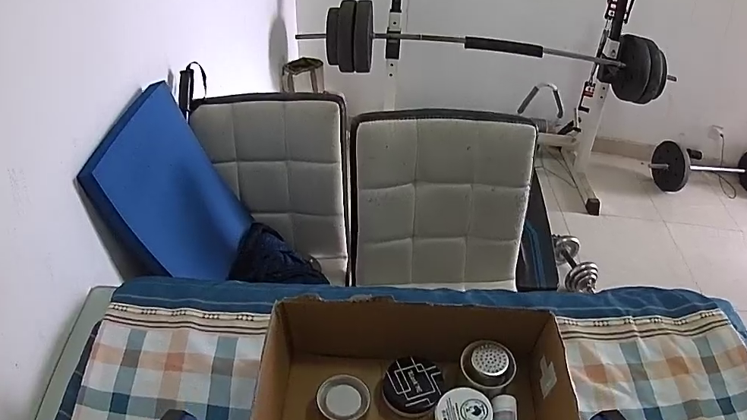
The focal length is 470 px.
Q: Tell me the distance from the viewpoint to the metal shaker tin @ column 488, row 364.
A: Roughly 20.8 inches
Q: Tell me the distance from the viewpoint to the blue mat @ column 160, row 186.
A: Roughly 31.2 inches
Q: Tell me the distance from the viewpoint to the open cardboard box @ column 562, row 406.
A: Roughly 18.6 inches
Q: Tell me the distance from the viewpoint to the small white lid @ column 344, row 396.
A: Roughly 20.8 inches
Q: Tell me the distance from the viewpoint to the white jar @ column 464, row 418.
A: Roughly 19.8 inches
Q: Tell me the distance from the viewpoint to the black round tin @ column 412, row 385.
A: Roughly 21.4 inches
